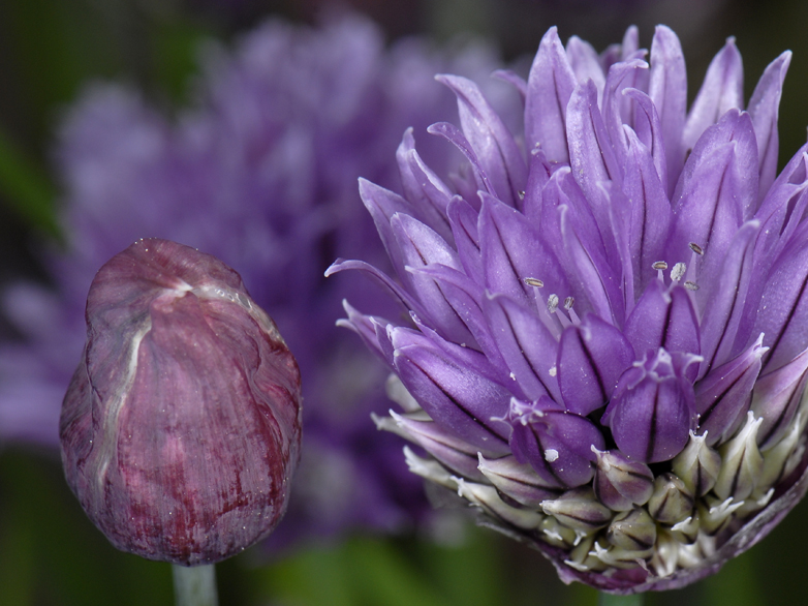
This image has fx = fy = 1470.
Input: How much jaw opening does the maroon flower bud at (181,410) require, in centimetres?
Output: 1.1 centimetres
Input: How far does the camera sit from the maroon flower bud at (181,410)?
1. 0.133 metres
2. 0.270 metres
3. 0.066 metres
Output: 3
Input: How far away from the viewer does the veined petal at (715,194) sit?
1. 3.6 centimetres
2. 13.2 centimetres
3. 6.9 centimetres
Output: 3
